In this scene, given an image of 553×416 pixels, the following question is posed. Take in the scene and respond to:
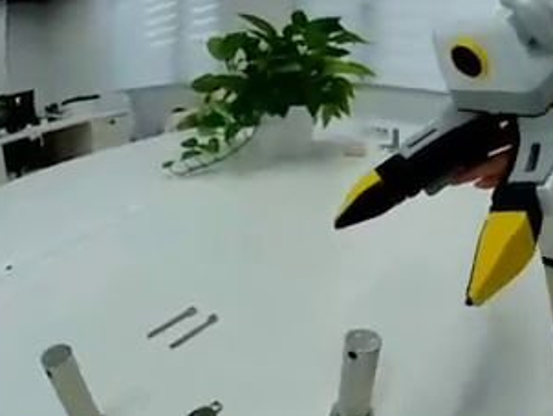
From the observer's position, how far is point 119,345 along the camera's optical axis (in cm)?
28.1

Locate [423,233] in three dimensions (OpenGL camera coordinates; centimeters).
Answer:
(19.8, -3.1, -49.5)

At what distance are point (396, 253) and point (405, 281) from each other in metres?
0.066

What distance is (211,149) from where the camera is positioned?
30.69 inches

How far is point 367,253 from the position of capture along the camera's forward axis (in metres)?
0.435

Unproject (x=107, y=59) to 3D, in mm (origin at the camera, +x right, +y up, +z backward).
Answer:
(-1970, 1790, -3999)

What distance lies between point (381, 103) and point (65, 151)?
2.821 m

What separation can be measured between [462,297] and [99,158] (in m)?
1.029

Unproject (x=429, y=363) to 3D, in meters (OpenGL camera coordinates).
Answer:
(0.115, -0.114, -0.257)

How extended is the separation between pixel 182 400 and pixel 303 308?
14.1 centimetres

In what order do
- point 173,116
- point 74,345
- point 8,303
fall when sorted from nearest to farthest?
1. point 74,345
2. point 8,303
3. point 173,116

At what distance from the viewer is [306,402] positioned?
0.227 m

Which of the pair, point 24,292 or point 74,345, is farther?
point 24,292

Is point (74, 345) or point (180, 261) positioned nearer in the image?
point (74, 345)

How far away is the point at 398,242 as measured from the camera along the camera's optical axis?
46.5 centimetres

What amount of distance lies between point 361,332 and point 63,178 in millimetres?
893

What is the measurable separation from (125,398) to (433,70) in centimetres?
249.3

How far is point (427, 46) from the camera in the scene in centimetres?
220.3

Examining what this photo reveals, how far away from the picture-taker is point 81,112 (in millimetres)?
3607

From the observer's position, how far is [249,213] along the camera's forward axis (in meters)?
0.565

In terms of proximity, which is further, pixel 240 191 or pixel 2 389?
pixel 240 191

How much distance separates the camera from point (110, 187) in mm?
733

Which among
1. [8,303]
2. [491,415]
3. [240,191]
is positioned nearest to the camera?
[491,415]
